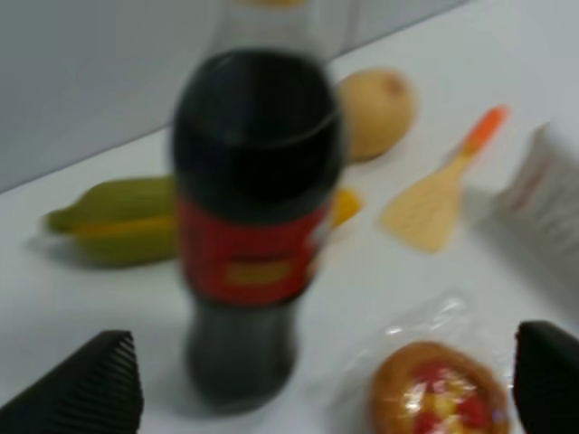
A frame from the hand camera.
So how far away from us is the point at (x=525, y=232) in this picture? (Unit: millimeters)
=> 352 millimeters
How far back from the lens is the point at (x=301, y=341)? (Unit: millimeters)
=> 275 millimeters
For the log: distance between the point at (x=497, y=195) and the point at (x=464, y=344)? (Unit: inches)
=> 4.9 inches
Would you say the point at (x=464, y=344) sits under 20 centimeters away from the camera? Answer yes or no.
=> no
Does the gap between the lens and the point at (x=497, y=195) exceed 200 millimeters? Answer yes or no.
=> yes
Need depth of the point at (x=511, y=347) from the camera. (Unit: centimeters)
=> 29.2 centimeters
